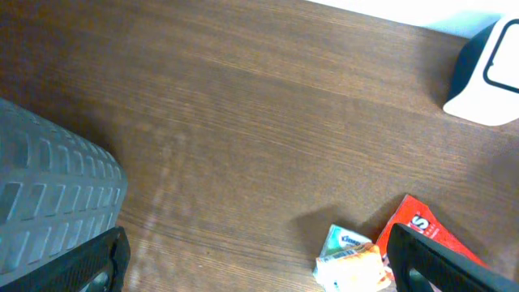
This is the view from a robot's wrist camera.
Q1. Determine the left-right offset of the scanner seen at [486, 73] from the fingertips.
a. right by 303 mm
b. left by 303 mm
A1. a.

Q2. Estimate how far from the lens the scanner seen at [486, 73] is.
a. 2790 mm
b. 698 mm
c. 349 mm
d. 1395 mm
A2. c.

